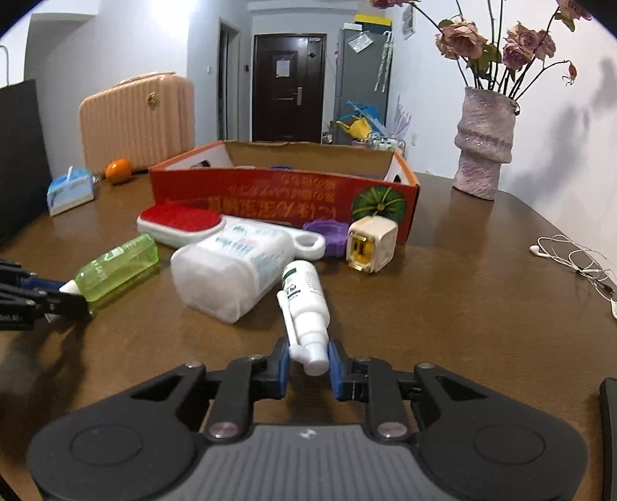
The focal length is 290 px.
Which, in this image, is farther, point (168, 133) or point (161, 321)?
point (168, 133)

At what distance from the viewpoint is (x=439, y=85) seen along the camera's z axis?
118.8 centimetres

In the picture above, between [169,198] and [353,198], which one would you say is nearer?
[353,198]

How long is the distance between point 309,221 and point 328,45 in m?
4.866

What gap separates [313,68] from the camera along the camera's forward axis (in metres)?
3.763

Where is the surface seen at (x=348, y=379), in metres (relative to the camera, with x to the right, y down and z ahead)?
(0.014, 0.038, 0.101)

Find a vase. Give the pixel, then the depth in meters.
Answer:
[483,153], 0.471 meters

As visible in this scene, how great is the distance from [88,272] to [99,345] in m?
0.067

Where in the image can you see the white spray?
[304, 296]

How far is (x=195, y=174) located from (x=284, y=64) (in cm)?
480.8

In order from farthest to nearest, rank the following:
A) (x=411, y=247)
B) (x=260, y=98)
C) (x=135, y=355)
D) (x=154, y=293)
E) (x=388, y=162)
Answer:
(x=260, y=98)
(x=388, y=162)
(x=411, y=247)
(x=154, y=293)
(x=135, y=355)

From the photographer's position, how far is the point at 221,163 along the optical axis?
48.4cm

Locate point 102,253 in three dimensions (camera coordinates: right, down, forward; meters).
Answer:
(-0.248, -0.029, 0.279)

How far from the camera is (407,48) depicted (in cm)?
168.8

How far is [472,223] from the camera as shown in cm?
40.2

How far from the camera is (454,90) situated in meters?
1.021

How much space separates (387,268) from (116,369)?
249 millimetres

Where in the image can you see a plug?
[372, 248]

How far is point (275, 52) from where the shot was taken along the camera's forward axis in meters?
3.620

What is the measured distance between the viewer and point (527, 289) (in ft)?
0.843
